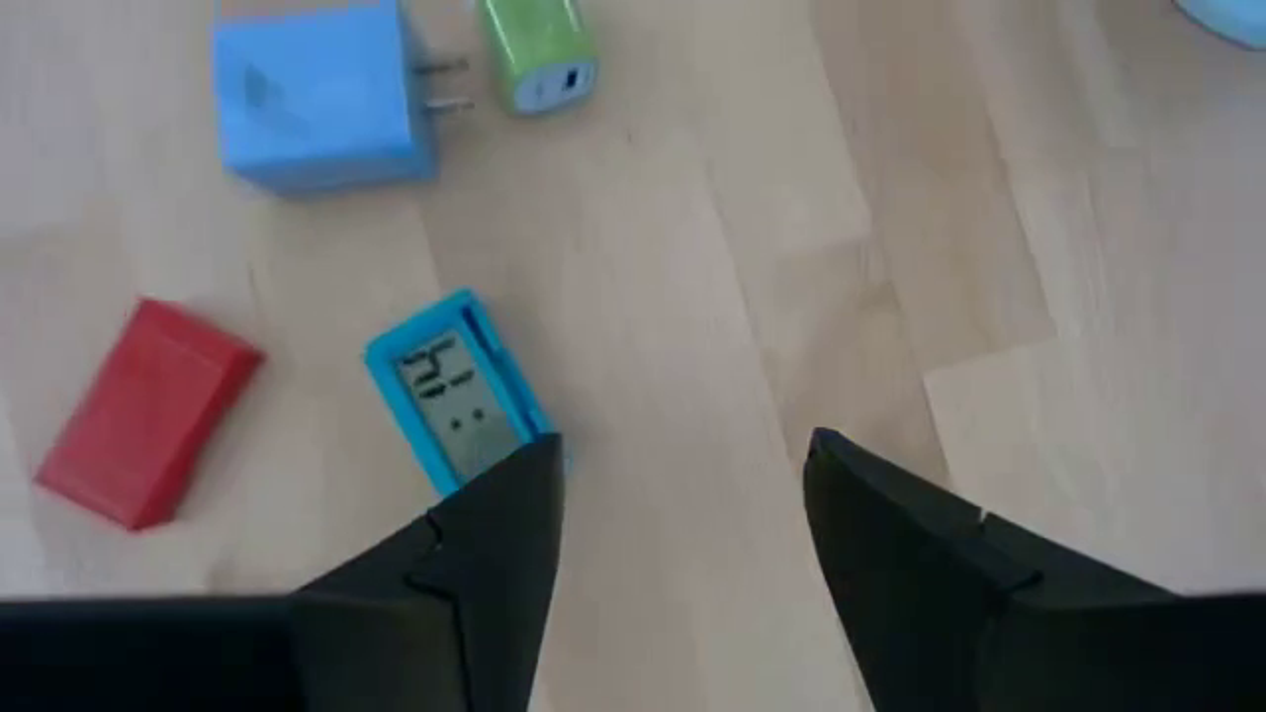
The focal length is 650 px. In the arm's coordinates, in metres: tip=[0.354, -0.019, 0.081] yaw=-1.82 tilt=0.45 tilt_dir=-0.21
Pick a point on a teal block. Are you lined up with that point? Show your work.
Teal block: pixel (457, 414)
Going straight down, the gripper lands at: (669, 436)
Offset right in the picture: about -0.064 m
Offset up in the picture: about 0.007 m
Picture right, in the arm's axes = (cos(yaw), sin(yaw)) = (cos(-1.82), sin(-1.82)) = (-0.247, -0.969)
Picture up, in the arm's axes = (-sin(yaw), cos(yaw)) = (0.969, -0.247)
Move = offset right * picture right + offset up * picture up = -0.064 * (-0.247, -0.969) + 0.007 * (0.969, -0.247) = (0.023, 0.060) m
New position = tip + move = (0.354, -0.019) + (0.023, 0.060) = (0.377, 0.041) m
Length of the move = sqrt(0.023^2 + 0.060^2) = 0.064 m
Lined up (within 0.02 m)? 0.064 >= 0.02, so no
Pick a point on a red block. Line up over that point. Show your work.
Red block: pixel (145, 414)
Going straight down, the gripper lands at: (669, 436)
Offset right in the picture: about -0.154 m
Offset up in the picture: about 0.006 m
Picture right, in the arm's axes = (cos(yaw), sin(yaw)) = (cos(-1.82), sin(-1.82)) = (-0.247, -0.969)
Picture up, in the arm's axes = (-sin(yaw), cos(yaw)) = (0.969, -0.247)
Move = offset right * picture right + offset up * picture up = -0.154 * (-0.247, -0.969) + 0.006 * (0.969, -0.247) = (0.044, 0.148) m
New position = tip + move = (0.354, -0.019) + (0.044, 0.148) = (0.398, 0.129) m
Length of the move = sqrt(0.044^2 + 0.148^2) = 0.154 m
Lined up before the move (within 0.02 m)? 0.154 >= 0.02, so no
